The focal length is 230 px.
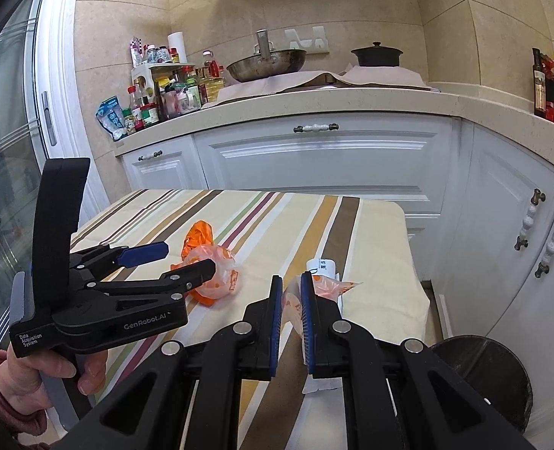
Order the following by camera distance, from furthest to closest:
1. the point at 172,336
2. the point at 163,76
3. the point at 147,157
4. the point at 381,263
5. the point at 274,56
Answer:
1. the point at 163,76
2. the point at 147,157
3. the point at 274,56
4. the point at 381,263
5. the point at 172,336

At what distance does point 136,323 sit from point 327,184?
622mm

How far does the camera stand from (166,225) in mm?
407

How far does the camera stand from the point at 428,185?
1.900 ft

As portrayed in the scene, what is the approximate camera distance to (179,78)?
2.855ft

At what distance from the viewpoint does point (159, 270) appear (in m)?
0.292

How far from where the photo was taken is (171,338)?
0.648 feet

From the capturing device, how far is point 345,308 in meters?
0.199

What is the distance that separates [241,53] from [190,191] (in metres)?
0.903

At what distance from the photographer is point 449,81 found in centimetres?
59.1

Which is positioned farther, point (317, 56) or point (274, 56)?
point (317, 56)

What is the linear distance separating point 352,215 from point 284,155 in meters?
0.370

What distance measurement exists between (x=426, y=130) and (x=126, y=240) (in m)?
0.755

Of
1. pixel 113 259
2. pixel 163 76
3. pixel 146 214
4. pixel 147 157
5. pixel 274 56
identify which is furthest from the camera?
pixel 163 76

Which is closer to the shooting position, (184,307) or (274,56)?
(184,307)

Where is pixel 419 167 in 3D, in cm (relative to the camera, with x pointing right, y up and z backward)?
(40.0, 16.5, -55.7)

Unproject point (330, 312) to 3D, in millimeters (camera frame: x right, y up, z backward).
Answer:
(22, -37, -90)

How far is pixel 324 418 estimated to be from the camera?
11.8 cm

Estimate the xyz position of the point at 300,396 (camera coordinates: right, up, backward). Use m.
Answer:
(0.015, -0.126, -0.138)

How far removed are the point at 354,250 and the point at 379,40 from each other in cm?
109.3

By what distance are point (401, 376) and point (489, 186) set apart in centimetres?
55.0

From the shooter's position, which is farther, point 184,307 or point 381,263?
point 381,263

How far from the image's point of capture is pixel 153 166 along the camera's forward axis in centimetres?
76.8
